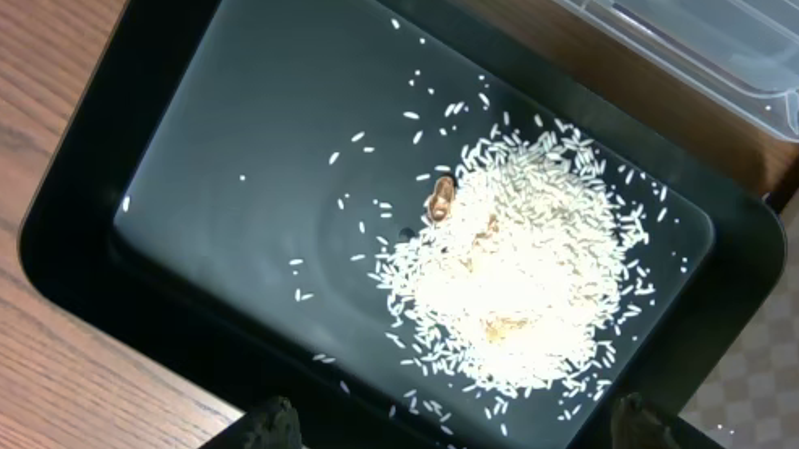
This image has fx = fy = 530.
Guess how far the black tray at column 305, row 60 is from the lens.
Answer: 9.2 inches.
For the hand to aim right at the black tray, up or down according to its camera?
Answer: Up.
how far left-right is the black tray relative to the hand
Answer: 2.6 inches to the left.
